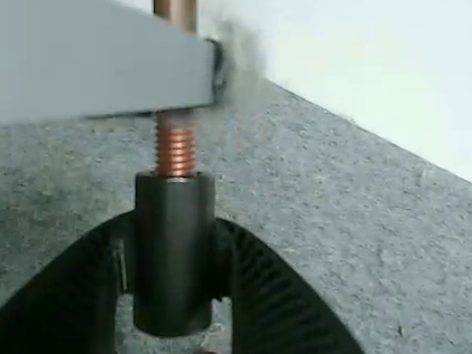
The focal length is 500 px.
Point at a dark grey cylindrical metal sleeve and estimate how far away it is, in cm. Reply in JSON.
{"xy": [175, 207], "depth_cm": 11.8}
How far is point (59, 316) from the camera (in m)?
0.088
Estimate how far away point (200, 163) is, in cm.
37.6
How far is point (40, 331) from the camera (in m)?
0.084
